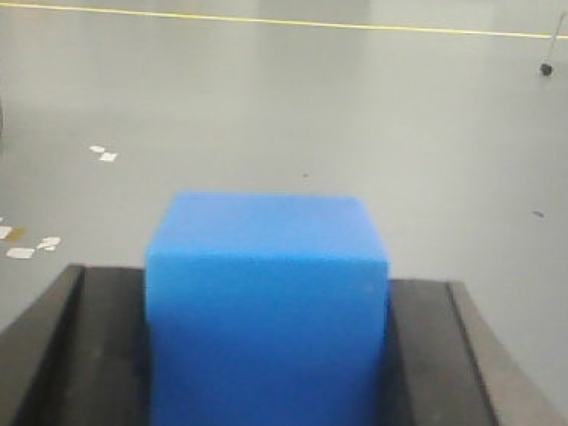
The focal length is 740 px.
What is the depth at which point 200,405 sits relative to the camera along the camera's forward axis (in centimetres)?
10.7

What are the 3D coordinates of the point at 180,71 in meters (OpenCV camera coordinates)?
(-0.455, -0.622, 3.229)

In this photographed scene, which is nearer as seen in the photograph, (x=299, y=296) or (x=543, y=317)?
(x=299, y=296)

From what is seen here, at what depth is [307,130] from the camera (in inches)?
107.33

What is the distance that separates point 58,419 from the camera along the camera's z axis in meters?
0.09

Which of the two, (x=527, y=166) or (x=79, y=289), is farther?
(x=527, y=166)

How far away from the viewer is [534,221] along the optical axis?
2.23 metres

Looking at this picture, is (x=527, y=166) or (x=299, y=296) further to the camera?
(x=527, y=166)

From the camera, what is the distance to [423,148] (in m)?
2.64

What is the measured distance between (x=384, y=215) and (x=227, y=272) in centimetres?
212.5

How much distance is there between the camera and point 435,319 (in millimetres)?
102

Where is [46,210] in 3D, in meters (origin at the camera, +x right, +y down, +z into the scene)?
(-0.682, -0.007, 2.111)

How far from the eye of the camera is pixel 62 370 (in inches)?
3.58

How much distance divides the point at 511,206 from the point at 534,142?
1.770 ft

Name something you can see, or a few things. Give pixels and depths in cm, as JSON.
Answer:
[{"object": "blue block", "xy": [266, 351], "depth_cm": 10.6}]

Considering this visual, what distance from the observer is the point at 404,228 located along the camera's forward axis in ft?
7.01

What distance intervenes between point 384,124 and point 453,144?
273 millimetres

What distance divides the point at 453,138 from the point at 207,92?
3.249ft
